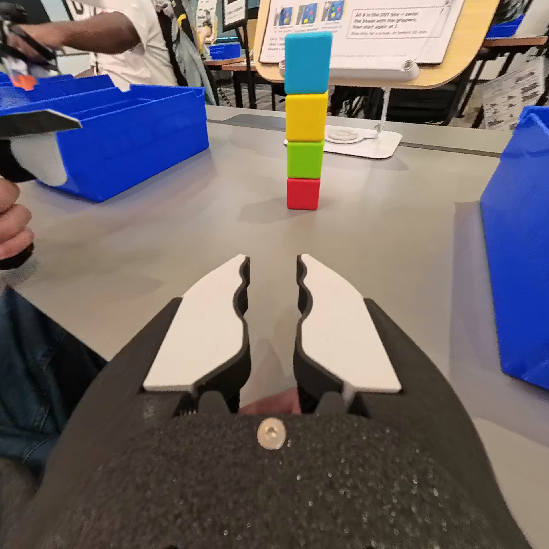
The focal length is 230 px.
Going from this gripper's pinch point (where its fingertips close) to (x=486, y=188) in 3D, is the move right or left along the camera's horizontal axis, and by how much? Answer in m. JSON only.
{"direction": "right", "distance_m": 0.276}

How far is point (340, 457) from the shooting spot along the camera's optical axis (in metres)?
0.046

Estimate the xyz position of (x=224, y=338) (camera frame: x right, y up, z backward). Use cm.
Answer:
(-1.6, -2.1, -7.6)

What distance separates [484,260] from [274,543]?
0.985ft

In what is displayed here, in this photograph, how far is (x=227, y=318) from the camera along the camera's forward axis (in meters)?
0.083

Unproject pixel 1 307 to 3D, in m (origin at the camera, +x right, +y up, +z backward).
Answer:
(-0.357, -0.043, -0.301)

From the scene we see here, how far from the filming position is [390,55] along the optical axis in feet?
1.086

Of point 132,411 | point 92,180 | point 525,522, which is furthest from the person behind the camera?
point 92,180

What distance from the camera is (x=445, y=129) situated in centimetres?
53.7

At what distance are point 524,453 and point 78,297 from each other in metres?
0.351

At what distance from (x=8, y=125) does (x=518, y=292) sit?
424 mm

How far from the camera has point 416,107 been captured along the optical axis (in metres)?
1.492

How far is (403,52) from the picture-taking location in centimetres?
32.5

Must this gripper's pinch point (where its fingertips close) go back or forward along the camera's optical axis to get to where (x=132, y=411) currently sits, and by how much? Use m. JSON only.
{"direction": "back", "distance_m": 0.087}

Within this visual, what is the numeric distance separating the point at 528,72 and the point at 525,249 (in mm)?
2361

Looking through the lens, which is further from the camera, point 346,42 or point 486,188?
point 346,42

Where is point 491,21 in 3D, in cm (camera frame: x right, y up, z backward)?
(27.5, 32.1, -29.2)

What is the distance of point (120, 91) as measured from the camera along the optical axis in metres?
0.487

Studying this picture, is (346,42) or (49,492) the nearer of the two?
(49,492)

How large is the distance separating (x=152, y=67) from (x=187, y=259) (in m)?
1.367

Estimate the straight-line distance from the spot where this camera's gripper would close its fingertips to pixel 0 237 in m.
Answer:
0.262

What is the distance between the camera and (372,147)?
0.461m

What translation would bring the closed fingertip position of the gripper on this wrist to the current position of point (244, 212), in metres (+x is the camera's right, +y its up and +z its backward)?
(-0.040, 0.077, -0.175)

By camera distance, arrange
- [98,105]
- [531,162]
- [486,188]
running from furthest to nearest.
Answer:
[98,105] > [486,188] > [531,162]

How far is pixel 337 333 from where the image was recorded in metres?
0.078

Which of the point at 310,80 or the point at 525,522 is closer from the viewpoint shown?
the point at 525,522

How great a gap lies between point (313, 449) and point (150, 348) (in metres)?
0.055
